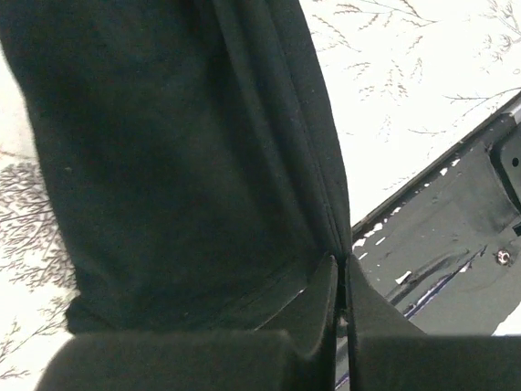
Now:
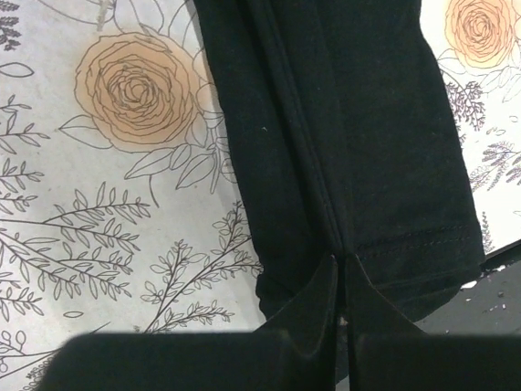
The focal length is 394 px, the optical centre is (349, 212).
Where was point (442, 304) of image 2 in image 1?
hidden
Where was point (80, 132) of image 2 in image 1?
out of view
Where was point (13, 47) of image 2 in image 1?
out of view
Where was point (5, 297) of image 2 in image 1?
out of view
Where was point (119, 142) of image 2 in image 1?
out of view
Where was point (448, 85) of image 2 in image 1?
hidden
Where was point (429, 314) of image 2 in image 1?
hidden
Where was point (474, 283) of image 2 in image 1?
hidden
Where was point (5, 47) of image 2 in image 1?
out of view
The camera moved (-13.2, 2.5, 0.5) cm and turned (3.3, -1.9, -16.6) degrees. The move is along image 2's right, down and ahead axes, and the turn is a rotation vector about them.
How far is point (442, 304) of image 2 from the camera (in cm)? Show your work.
In image 1: hidden, so can't triangulate
Depth by eye ≈ 19.5 cm
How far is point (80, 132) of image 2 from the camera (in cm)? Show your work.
In image 1: out of view, so can't triangulate
Depth by eye ≈ 13.3 cm
